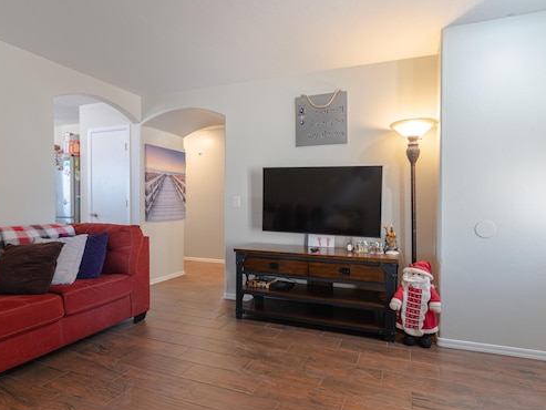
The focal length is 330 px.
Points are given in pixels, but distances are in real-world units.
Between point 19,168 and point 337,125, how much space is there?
303 centimetres

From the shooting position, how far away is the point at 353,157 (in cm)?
327

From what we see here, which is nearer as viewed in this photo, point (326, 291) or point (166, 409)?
point (166, 409)

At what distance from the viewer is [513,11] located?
239 centimetres

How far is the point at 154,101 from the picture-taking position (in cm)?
431

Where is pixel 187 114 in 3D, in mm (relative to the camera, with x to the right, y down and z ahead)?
(-1137, -1194, 4390)

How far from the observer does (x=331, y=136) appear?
334cm

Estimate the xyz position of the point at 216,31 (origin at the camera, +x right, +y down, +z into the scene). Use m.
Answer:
(-0.45, -1.38, 2.66)

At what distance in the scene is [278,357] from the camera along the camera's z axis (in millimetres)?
2366

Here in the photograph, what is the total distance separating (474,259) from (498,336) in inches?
23.5

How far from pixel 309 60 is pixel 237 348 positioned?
265 cm

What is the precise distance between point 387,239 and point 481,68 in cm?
153

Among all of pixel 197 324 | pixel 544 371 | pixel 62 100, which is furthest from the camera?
pixel 62 100

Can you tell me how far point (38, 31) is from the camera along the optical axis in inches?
106

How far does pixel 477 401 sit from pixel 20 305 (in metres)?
2.85

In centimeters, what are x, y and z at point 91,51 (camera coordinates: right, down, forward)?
(-166, -139, 302)

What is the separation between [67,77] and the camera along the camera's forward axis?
11.2ft

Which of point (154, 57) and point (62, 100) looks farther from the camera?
point (62, 100)

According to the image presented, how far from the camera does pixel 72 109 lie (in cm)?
499

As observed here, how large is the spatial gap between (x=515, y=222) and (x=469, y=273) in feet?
1.63

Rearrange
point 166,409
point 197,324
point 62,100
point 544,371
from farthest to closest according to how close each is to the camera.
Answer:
1. point 62,100
2. point 197,324
3. point 544,371
4. point 166,409

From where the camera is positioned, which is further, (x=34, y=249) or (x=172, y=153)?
(x=172, y=153)

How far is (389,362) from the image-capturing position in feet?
7.55
